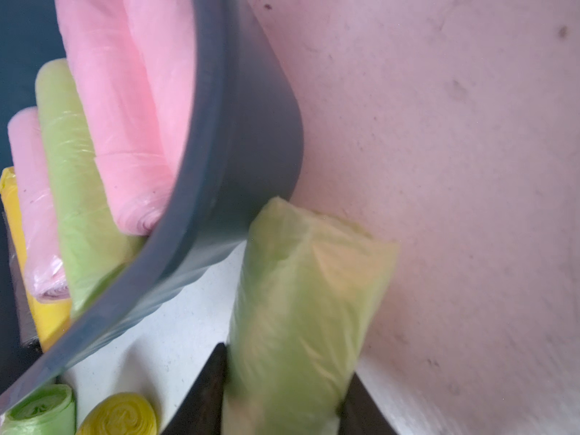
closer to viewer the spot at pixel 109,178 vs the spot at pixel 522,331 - The spot at pixel 522,331.
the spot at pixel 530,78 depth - 8 cm.
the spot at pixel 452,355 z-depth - 9 cm.
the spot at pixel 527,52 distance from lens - 8 cm.
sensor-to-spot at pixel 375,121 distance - 10 cm.
